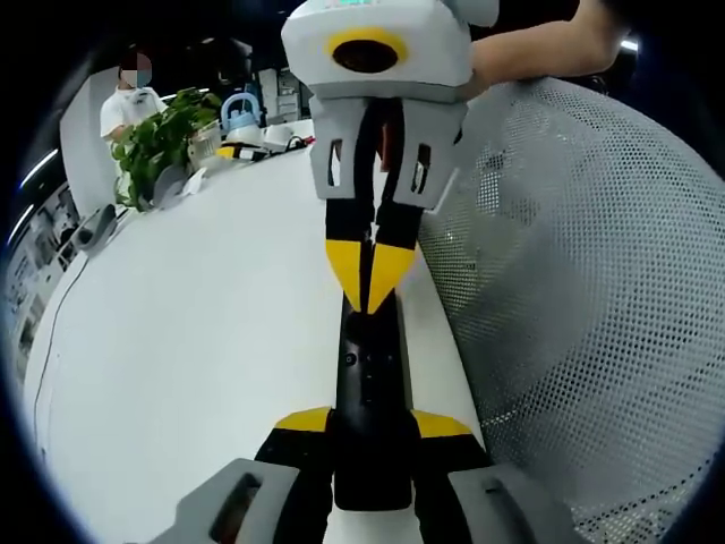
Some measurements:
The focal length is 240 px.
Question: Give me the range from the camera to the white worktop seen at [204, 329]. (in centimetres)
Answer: Approximately 15.7 centimetres

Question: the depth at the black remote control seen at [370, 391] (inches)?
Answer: Approximately 4.5 inches

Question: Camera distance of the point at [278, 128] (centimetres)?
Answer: Approximately 45.4 centimetres

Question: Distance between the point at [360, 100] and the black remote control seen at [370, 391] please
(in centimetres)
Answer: Approximately 14.6 centimetres

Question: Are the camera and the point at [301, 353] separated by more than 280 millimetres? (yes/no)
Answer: No

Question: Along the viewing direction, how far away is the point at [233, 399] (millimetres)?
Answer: Approximately 122 millimetres

